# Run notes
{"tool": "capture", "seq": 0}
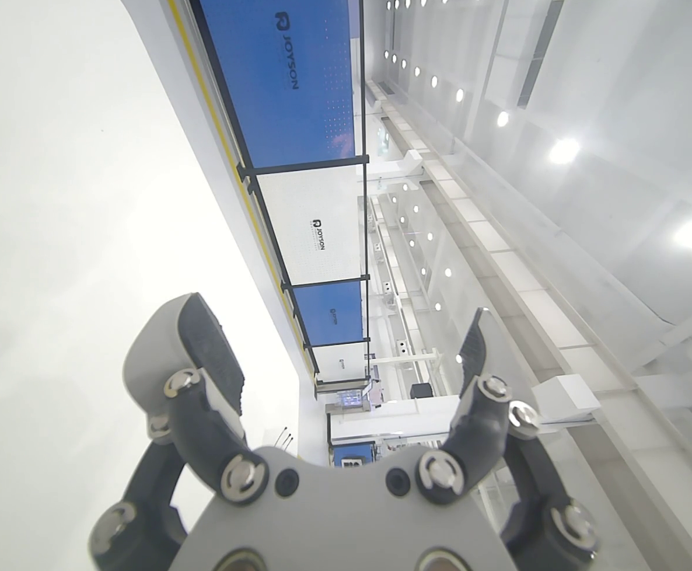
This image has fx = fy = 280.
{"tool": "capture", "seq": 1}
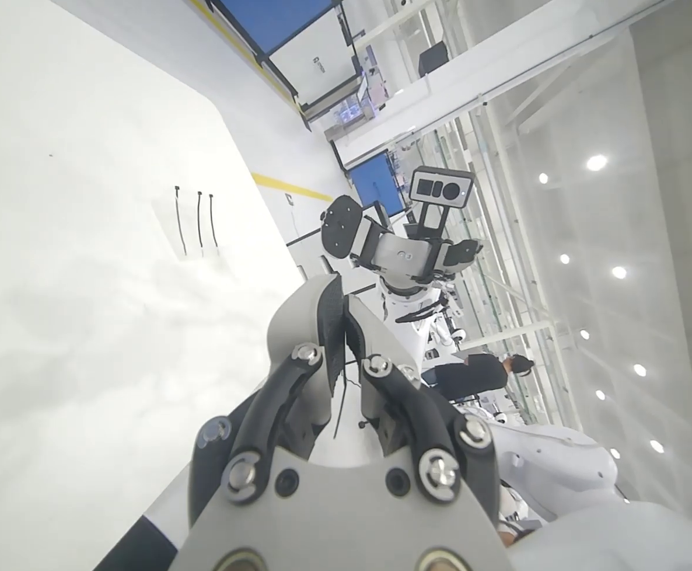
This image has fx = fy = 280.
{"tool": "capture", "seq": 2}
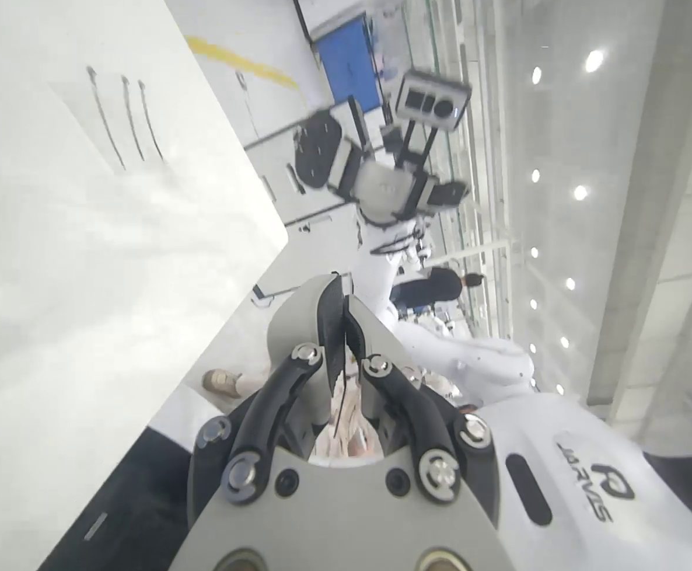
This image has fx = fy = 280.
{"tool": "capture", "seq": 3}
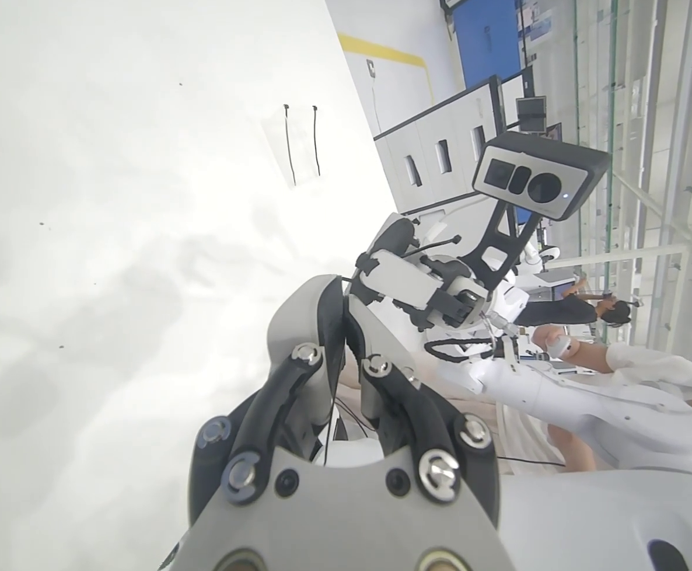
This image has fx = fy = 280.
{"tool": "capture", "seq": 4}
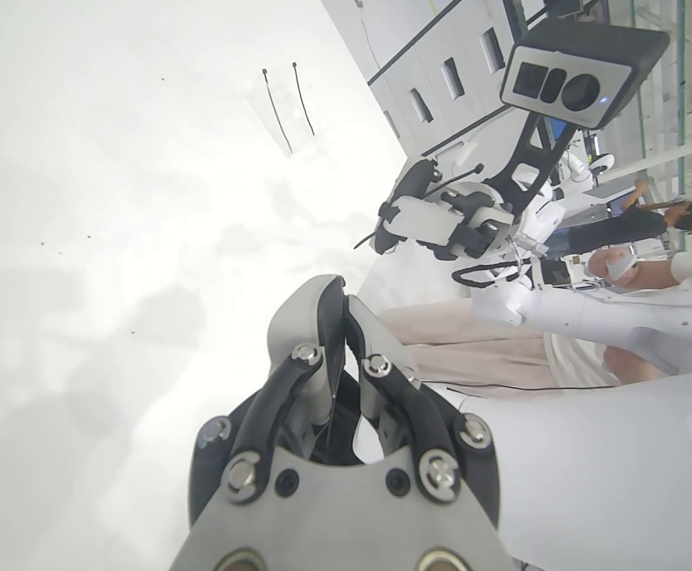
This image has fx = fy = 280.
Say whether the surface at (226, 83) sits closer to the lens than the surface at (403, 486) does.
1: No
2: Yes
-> 1
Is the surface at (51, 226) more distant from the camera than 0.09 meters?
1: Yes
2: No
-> 1
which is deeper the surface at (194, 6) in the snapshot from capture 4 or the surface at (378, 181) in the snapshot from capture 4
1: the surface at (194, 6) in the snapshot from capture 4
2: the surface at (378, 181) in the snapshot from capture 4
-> 2
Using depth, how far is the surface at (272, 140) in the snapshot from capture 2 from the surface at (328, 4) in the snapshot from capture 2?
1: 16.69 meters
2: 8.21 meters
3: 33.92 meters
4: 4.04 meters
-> 4
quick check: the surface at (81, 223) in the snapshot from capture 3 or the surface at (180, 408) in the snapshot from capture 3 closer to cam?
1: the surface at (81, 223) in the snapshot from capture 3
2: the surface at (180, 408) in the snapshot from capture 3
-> 1
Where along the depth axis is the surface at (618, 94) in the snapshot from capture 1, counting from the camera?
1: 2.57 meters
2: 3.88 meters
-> 1
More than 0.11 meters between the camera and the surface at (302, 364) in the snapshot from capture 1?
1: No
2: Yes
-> 1
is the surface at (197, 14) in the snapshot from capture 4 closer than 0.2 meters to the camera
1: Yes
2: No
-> 2
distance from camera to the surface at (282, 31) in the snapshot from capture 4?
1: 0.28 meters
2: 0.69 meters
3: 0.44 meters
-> 3
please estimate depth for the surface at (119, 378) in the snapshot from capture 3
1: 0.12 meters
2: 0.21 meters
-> 2
